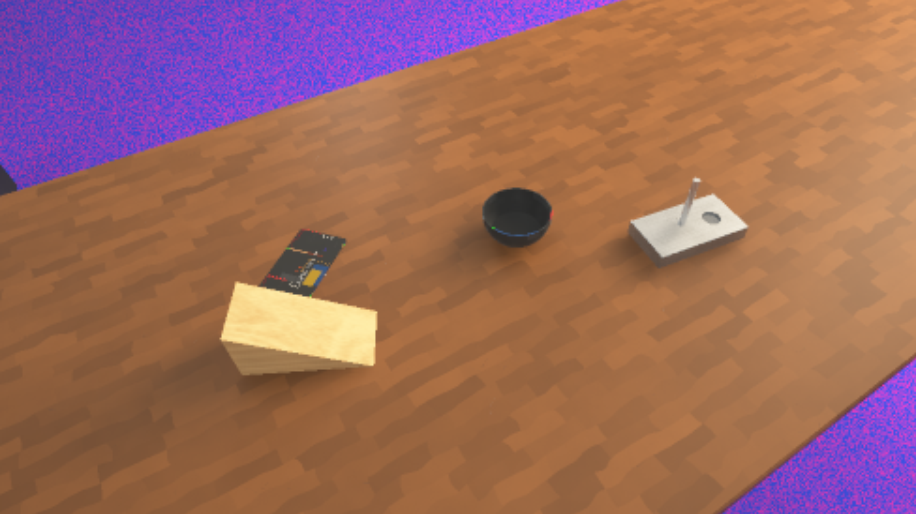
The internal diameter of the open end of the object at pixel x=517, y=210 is 6.8 cm.
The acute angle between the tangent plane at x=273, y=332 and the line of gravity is 64°.
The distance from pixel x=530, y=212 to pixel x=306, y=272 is 23.7 cm.
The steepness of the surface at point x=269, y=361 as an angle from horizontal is 90°.
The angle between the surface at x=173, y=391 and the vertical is 90°.
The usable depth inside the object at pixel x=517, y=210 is 2.5 cm.
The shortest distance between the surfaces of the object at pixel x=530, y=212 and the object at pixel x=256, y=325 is 13.6 cm.
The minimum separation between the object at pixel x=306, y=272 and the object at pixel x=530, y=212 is 14.2 cm.
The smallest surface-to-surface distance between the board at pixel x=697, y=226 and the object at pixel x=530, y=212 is 8.1 cm.
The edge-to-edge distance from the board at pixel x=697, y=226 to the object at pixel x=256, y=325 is 26.9 cm.
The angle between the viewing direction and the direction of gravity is 42°.
